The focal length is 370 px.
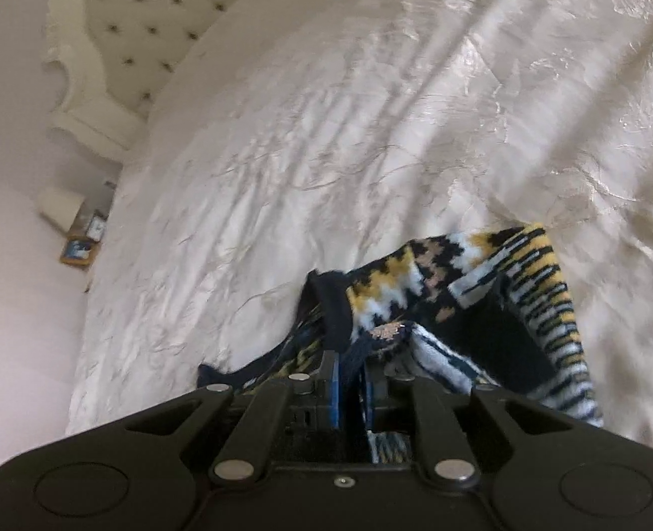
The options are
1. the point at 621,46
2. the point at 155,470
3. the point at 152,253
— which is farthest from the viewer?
the point at 152,253

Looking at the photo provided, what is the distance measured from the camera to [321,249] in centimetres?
33.2

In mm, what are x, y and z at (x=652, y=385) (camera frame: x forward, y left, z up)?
(117, -150, -55)

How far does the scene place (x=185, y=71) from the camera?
1.246m

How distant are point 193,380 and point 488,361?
33.3 cm

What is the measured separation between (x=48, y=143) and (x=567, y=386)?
6.526 feet

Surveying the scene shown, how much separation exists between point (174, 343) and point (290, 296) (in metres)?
0.238

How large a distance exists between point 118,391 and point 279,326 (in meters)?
0.452

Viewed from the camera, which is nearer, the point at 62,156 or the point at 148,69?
the point at 148,69

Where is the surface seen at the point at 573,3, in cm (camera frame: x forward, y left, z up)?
(22.6, -22.3, 24.8)

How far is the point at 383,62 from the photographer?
1.328 feet

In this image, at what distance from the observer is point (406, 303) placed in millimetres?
238

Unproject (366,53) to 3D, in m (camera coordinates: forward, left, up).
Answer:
(0.449, -0.051, 0.288)

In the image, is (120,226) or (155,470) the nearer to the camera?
(155,470)

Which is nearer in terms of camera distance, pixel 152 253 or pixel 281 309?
pixel 281 309

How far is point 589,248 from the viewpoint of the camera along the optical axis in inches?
6.62

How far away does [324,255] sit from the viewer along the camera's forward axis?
0.327m

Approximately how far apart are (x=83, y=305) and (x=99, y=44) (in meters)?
1.200

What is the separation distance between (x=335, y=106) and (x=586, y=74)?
29.9 cm

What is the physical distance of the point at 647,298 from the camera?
13.4 centimetres

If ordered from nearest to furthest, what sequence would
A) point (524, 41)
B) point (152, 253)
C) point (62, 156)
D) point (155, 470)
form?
point (155, 470) < point (524, 41) < point (152, 253) < point (62, 156)

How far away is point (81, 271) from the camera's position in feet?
5.434

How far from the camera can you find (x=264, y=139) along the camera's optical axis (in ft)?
1.793
